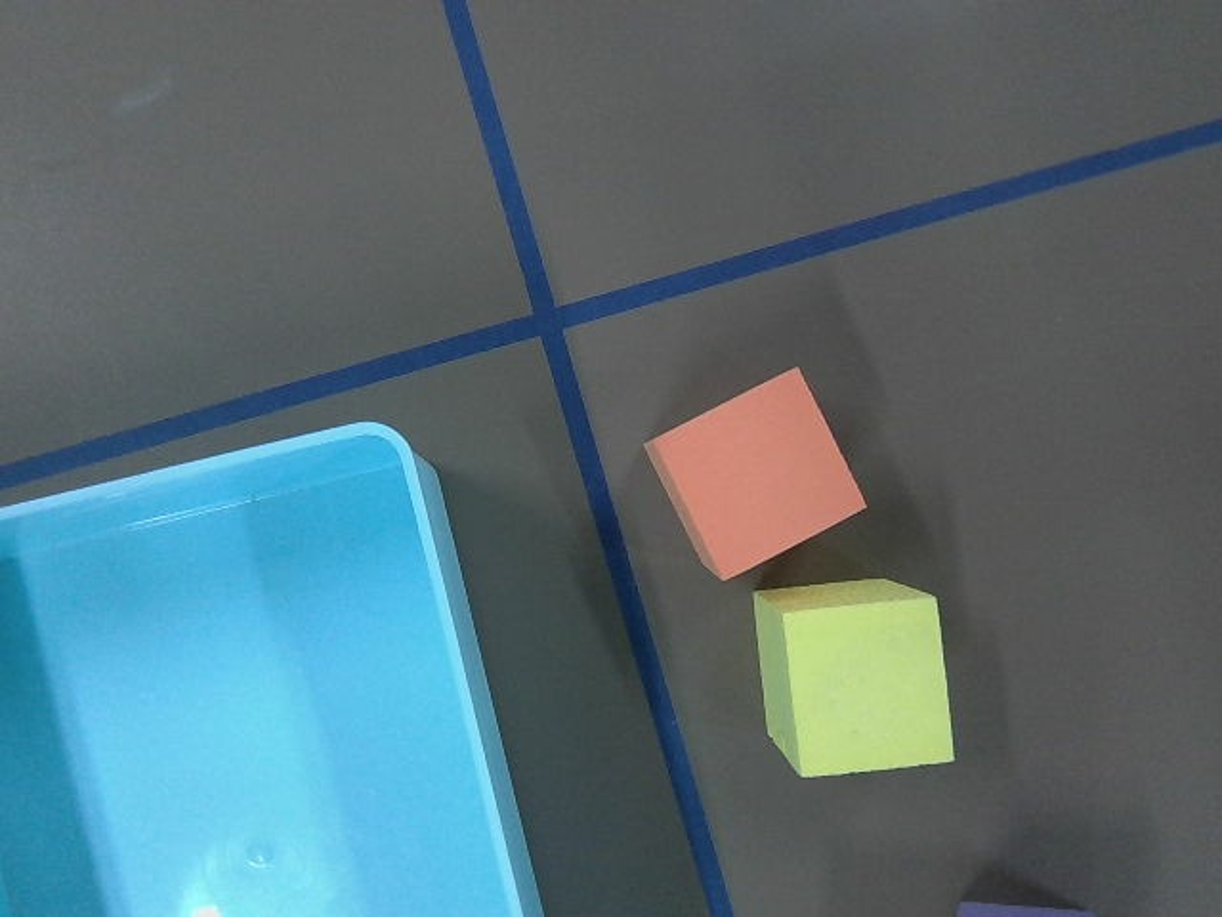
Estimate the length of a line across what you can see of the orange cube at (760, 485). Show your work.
Actual size ≈ 6.1 cm
Opposite edges: (720, 406), (792, 547)
Size in pixels = √((792 - 720)² + (547 - 406)²) = 158 px
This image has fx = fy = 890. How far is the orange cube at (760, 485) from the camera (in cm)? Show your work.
Depth = focal length · actual size / size in pixels = 890 · 6.1 / 158 = 34.4 cm
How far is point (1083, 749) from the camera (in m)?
0.40
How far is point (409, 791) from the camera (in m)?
0.39
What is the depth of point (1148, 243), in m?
0.40
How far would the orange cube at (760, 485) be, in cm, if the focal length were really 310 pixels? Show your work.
Depth = focal length · actual size / size in pixels = 310 · 6.1 / 158 = 12.0 cm
